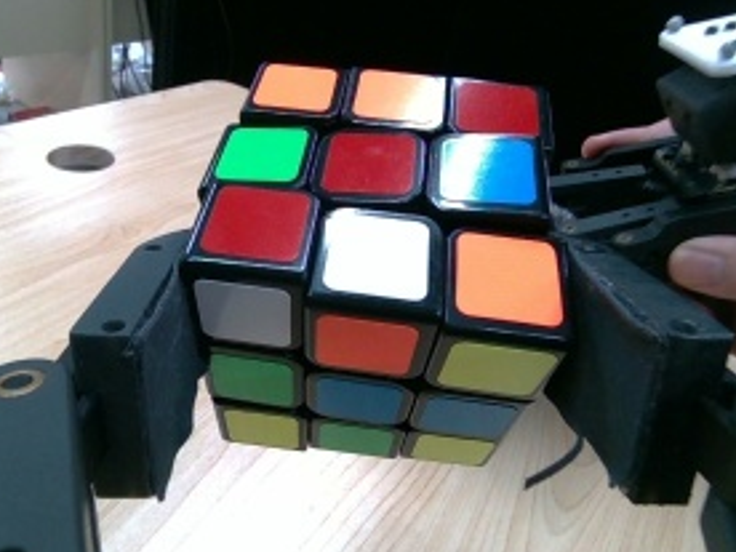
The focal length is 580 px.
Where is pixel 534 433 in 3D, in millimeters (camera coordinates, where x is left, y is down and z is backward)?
(-79, 75, -289)

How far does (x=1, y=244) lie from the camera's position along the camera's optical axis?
0.312 m

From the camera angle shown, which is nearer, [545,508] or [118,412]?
[118,412]

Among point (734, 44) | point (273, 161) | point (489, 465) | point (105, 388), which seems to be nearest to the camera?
point (105, 388)

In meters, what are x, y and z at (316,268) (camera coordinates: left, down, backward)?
(0.008, -0.001, -0.090)

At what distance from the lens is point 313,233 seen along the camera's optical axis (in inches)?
3.67

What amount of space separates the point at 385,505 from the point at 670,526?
12.6 centimetres

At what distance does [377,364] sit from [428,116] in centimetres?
5.2

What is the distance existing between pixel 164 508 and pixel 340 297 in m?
0.165

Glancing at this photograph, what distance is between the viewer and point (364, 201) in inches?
3.90

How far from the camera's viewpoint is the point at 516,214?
98mm

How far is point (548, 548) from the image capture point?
23.8 centimetres

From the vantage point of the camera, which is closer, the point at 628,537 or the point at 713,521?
the point at 713,521

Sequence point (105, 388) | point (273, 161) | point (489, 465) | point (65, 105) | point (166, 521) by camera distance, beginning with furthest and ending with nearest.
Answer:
point (65, 105)
point (489, 465)
point (166, 521)
point (273, 161)
point (105, 388)

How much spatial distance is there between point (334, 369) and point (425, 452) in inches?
1.45

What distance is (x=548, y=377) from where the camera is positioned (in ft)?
0.305

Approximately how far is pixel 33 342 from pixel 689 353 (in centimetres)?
27.1

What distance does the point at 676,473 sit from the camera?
7.8 cm

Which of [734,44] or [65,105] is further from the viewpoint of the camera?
[65,105]

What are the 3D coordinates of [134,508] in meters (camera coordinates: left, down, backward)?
(0.086, 0.086, -0.206)

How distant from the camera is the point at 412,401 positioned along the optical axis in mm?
104

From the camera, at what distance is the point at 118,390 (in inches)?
2.79

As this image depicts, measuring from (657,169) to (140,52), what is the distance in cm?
202.3
